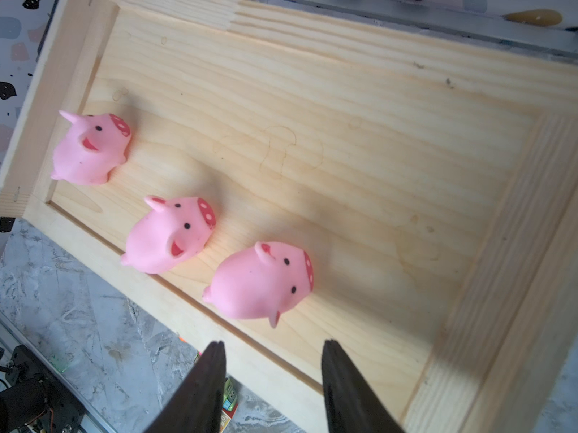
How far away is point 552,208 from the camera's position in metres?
0.100

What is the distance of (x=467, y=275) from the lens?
0.348 feet

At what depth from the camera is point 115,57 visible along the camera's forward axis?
0.162 metres

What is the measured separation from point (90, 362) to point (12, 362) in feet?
0.607

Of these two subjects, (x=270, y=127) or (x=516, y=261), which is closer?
(x=516, y=261)

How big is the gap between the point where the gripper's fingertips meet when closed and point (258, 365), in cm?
3.6

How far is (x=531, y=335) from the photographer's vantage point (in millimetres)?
95

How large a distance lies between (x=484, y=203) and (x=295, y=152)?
8.5cm

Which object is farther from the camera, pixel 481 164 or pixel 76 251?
pixel 76 251

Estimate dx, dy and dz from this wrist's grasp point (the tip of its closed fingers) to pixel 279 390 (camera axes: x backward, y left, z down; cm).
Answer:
(-2.4, 0.0, 3.0)

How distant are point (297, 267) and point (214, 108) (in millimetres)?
99

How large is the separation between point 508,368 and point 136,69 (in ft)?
0.798

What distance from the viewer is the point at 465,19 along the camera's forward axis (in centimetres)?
31.8

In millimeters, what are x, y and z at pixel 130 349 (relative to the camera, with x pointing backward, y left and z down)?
(-391, 265, 208)

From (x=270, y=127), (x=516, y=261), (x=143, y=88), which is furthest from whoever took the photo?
(x=143, y=88)

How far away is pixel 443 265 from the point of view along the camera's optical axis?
10.8 centimetres

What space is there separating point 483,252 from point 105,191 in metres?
0.211

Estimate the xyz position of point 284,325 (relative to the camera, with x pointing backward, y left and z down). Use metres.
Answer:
(-0.124, 0.003, 0.051)

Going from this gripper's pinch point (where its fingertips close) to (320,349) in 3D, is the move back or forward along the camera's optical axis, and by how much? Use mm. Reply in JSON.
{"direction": "forward", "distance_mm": 24}

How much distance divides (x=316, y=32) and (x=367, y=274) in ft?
0.385

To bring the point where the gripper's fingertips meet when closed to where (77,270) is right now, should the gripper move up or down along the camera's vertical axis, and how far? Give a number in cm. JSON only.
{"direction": "down", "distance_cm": 4.5}

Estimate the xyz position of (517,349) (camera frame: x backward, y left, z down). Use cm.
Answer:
(-9.7, -8.6, 4.7)

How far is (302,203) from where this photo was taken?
0.410ft

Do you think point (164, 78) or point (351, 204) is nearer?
point (351, 204)

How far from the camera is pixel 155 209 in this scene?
115mm

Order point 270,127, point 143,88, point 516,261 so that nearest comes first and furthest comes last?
1. point 516,261
2. point 270,127
3. point 143,88

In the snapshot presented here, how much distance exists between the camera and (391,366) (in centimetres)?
11.1
